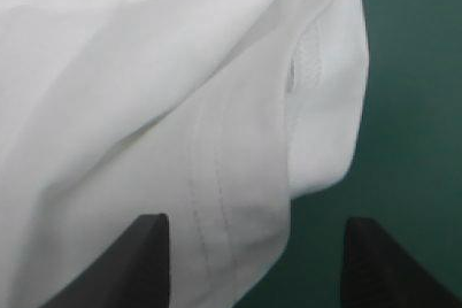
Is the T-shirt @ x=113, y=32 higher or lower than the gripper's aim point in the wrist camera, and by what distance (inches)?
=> up: 1.4
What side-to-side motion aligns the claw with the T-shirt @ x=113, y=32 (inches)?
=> left: 1.6
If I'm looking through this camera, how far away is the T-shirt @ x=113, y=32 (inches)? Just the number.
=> 6.6
